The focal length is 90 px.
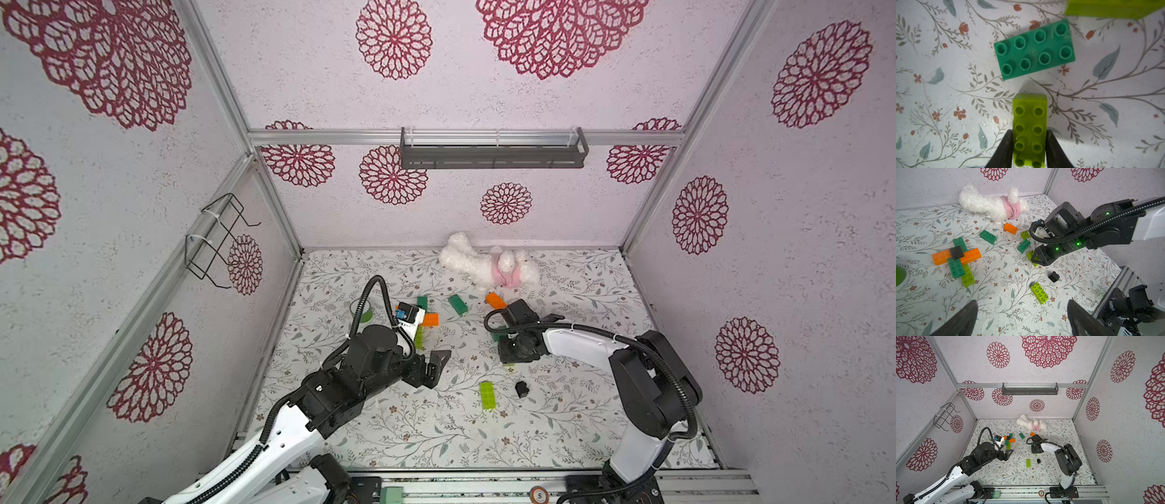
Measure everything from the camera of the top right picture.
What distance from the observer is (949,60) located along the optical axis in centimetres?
11.1

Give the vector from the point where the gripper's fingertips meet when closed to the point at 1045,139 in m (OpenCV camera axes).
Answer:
(0.014, -0.002, -0.010)

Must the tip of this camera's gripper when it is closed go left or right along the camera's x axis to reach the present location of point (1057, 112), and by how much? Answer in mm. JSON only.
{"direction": "right", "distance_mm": 30}

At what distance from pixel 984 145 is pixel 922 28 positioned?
15.0 cm

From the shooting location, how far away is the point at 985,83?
0.109 meters

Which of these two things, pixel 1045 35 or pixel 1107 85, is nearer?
pixel 1045 35

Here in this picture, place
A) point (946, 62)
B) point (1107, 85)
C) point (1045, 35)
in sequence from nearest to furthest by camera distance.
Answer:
point (1045, 35) → point (1107, 85) → point (946, 62)

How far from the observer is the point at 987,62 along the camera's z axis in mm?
105

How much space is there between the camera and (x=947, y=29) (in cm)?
10.6

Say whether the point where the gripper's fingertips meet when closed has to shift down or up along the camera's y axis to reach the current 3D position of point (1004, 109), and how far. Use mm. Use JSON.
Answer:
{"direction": "up", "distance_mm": 20}

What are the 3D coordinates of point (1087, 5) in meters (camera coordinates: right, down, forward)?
(0.044, -0.055, 0.072)

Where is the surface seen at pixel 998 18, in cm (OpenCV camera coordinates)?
(-3.2, -6.2, 9.7)

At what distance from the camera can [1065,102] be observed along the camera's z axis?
99 millimetres

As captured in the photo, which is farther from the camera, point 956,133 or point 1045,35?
point 956,133

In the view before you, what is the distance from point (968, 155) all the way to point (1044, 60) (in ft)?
0.497

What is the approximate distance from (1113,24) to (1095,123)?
9.0 cm

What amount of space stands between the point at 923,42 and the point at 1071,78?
0.573 ft

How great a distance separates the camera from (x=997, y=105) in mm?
110

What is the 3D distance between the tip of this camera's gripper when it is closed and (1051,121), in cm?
2.7

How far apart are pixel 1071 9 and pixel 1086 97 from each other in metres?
0.077

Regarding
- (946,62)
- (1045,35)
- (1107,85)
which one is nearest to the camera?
(1045,35)

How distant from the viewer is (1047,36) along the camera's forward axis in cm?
7.4

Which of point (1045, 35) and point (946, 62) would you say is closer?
point (1045, 35)

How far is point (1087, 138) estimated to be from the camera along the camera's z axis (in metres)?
0.102

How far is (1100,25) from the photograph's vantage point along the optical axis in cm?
8.6

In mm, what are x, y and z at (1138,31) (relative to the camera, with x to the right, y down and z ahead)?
(97, -42, 83)

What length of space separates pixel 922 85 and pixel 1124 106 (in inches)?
9.20
